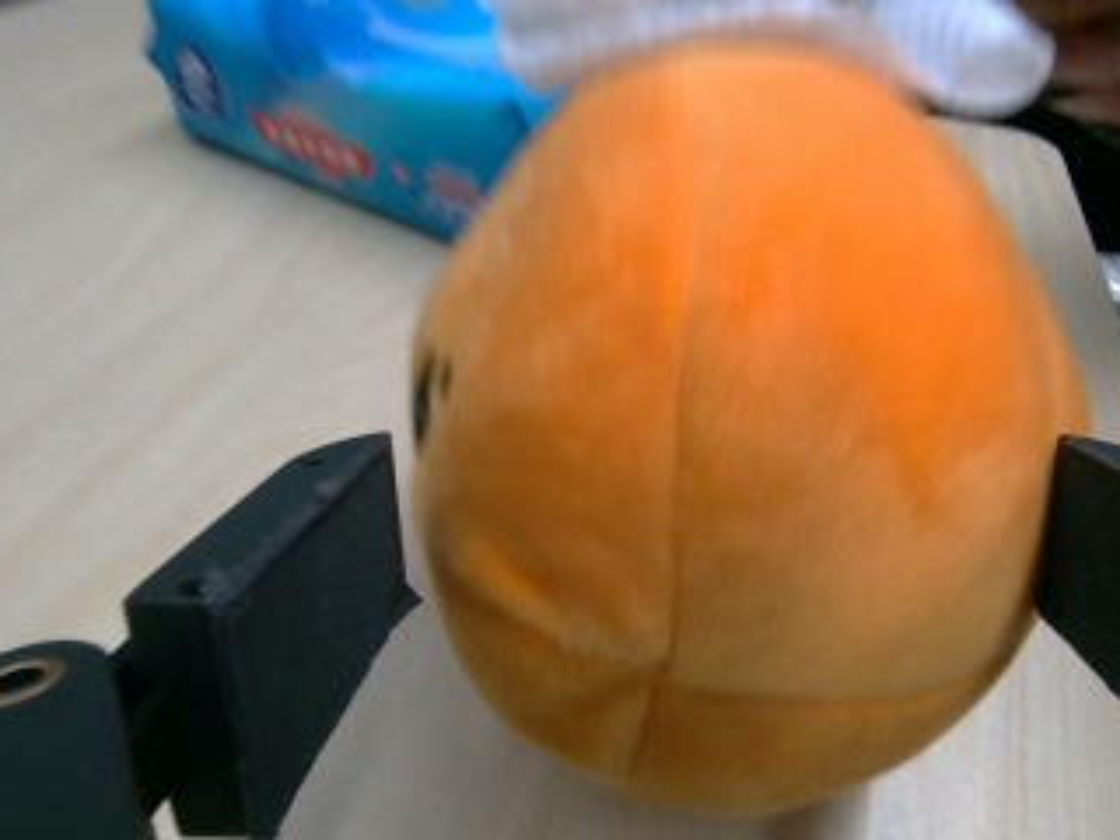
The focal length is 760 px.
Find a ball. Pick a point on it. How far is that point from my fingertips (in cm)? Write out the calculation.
Where the fingertips would meet: at (715, 471), depth ≈ 11.4 cm
Ball: at (733, 435), depth ≈ 7.7 cm
Forward = object depth - fingertip depth = 7.7 - 11.4 = -3.7 cm
Right of the fingertips ≈ -0.1 cm
Down from the fingertips ≈ -0.6 cm
Distance = sqrt(forward^2 + right^2 + down^2) = sqrt((-3.7)^2 + (-0.1)^2 + (-0.6)^2) = 3.7 cm
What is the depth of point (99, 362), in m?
0.225
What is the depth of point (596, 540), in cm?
7.5
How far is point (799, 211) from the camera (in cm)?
7.4
